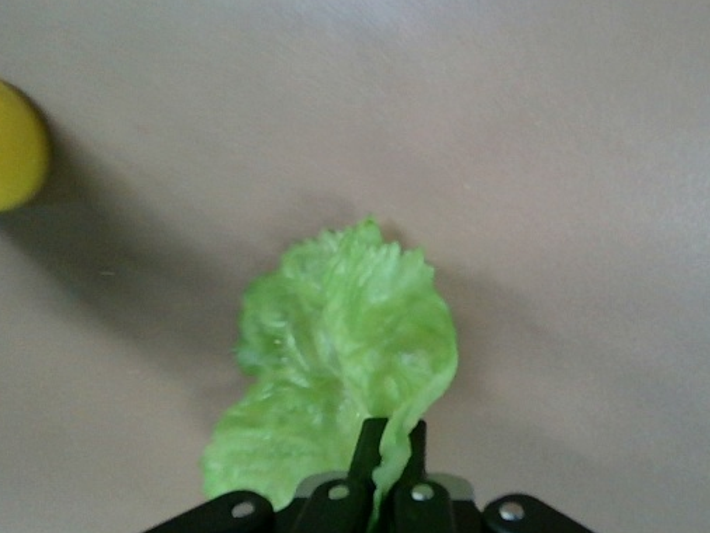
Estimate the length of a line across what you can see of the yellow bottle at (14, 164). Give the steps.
Physical size: about 3.8 cm
Opposite edges: (14, 90), (14, 206)
Size in pixels = 206 - 90 = 116 px
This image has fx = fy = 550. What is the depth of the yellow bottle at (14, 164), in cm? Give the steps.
Distance = focal length * physical size / size in pixels = 550 * 3.8 / 116 = 18.0 cm
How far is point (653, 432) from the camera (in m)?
0.18
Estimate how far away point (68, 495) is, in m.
0.22
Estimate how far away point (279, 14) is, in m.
0.17
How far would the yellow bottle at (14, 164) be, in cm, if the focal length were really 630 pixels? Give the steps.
Distance = focal length * physical size / size in pixels = 630 * 3.8 / 116 = 20.6 cm
